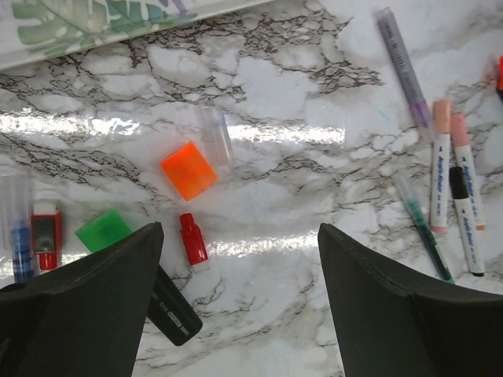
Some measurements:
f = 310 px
forward reach from the jaw tips to the red cap near (191, 232) ... 3.0 centimetres.
the white pen near (457, 176) L-R distance from jaws ... 20.1 centimetres right.
the orange cap near (185, 168) lateral displacement from the gripper axis ... 3.7 centimetres left.
